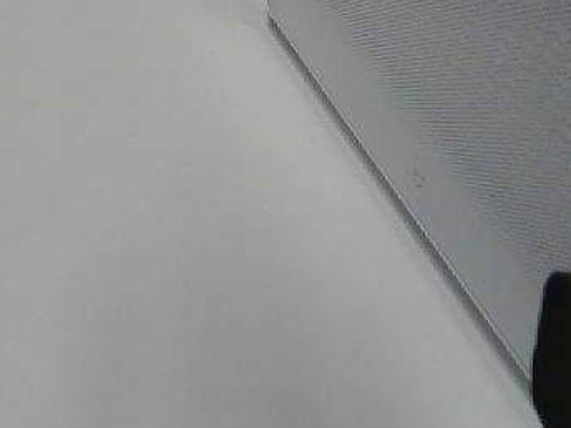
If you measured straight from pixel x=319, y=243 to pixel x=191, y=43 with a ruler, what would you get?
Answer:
Best guess: 16.1 centimeters.
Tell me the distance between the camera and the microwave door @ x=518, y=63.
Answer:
32.6 centimeters from the camera.
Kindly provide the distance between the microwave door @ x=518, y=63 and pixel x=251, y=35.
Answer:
Best guess: 22.3 centimeters.
